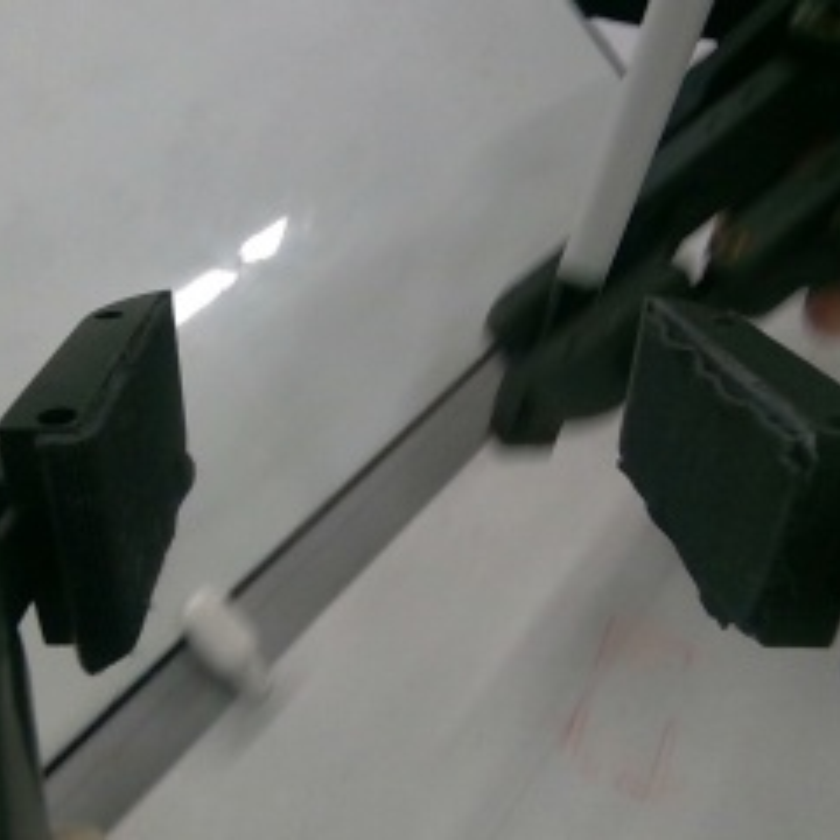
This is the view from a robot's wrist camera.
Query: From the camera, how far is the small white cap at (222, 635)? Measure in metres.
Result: 0.196 m
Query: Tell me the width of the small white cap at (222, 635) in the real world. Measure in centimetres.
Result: 1.6 cm
